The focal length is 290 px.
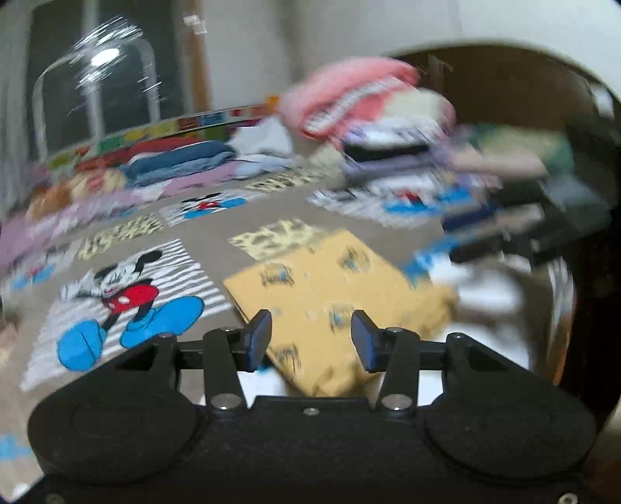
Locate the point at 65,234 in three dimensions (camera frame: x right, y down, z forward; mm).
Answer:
(-1034, -67, 882)

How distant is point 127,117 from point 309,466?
1.92m

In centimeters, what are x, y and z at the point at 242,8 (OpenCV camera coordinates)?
(-50.6, -175.5, 150.3)

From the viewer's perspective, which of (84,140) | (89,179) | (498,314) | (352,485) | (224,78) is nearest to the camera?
(352,485)

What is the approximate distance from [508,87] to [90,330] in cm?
139.5

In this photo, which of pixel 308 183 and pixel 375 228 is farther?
pixel 308 183

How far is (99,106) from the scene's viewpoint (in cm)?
122.2

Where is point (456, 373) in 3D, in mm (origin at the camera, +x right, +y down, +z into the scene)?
(39, 33, 66)

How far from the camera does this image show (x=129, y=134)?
4.434 ft

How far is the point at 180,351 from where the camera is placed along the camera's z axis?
89 millimetres

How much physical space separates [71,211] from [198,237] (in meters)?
0.95

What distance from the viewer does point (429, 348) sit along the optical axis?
0.09 metres

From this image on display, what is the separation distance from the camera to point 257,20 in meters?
1.60

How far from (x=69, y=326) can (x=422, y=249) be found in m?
0.51

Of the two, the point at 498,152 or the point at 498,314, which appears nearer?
the point at 498,314

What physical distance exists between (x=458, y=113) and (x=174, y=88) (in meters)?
1.63

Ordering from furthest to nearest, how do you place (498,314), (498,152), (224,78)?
(224,78) > (498,152) > (498,314)

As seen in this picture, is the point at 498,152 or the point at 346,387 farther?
the point at 498,152

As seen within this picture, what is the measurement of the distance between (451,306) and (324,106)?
100.5 cm

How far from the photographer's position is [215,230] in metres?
0.58

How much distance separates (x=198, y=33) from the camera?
1417 millimetres

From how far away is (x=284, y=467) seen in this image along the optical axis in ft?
0.14

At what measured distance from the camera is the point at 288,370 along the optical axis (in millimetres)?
198
